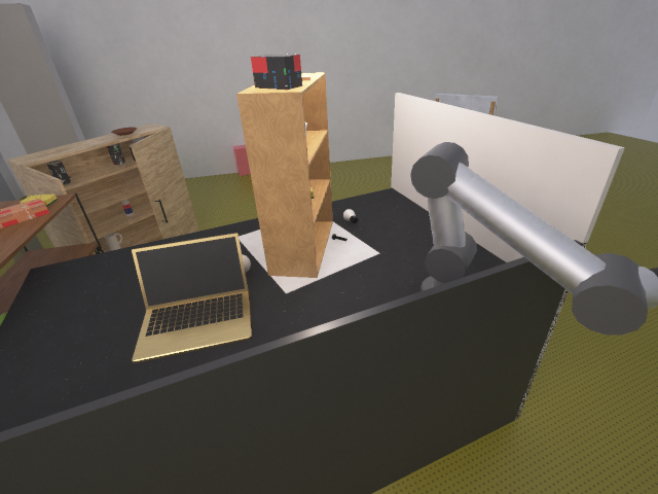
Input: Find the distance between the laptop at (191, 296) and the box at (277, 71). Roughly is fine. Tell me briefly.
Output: approx 27 inches
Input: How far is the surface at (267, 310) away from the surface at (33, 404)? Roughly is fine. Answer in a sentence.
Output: I get 23 inches.
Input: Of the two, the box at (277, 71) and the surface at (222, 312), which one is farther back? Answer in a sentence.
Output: The surface at (222, 312), it's more distant.
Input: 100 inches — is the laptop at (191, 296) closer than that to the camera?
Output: yes
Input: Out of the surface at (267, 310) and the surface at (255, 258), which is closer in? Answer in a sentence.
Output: The surface at (267, 310) is closer.
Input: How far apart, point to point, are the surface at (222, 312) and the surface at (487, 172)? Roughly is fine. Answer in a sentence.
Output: They're about 37 inches apart.
